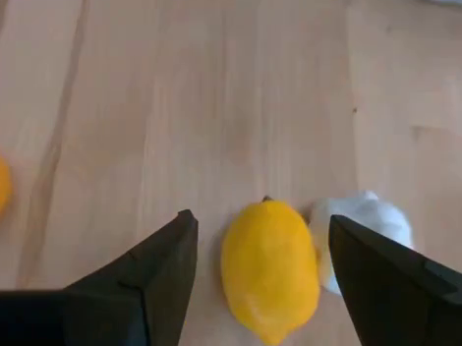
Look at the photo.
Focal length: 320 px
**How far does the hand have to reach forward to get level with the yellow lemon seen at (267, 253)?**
Still 3.1 cm.

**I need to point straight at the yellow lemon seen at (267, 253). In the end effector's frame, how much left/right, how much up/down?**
It's 0.4 cm right and 3.3 cm down in the gripper's frame.

